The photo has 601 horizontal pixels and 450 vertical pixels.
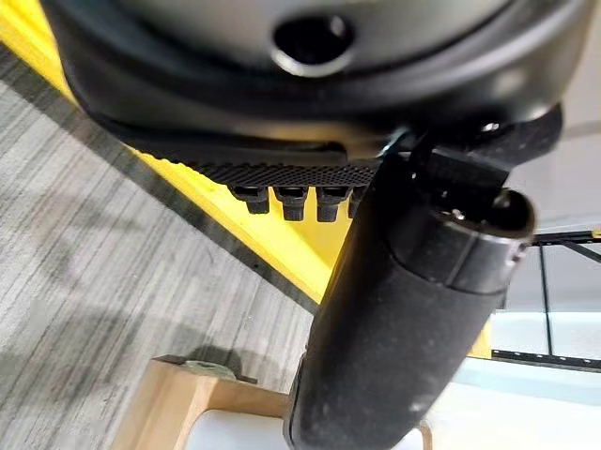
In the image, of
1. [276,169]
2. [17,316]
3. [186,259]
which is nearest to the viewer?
[276,169]

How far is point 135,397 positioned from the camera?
1.836ft

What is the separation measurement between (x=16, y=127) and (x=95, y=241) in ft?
0.743

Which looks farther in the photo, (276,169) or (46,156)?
(46,156)

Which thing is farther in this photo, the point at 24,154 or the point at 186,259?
the point at 186,259

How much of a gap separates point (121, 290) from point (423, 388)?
693 millimetres

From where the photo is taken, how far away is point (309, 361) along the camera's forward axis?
86 millimetres

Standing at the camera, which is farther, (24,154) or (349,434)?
(24,154)

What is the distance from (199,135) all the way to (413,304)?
0.062 metres

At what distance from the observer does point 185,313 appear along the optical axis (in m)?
0.725

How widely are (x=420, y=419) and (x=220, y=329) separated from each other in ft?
2.674

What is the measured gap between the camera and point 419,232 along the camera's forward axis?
0.198 feet

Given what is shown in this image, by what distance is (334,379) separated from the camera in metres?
0.079

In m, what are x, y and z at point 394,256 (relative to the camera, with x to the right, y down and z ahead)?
(0.018, 0.004, 0.064)

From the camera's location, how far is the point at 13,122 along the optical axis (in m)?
0.461

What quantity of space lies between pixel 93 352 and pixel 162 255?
23.2cm

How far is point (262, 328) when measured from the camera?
0.955 m

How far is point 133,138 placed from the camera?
2.51 inches

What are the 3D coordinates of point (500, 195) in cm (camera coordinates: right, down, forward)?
(4.2, -1.0, 6.3)

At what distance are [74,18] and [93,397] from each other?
2.440 feet

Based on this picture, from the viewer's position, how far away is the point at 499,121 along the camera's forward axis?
0.055 metres

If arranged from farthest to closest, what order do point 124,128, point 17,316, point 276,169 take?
point 17,316 → point 276,169 → point 124,128

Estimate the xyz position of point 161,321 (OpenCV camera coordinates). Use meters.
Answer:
(-0.360, 0.194, 0.675)
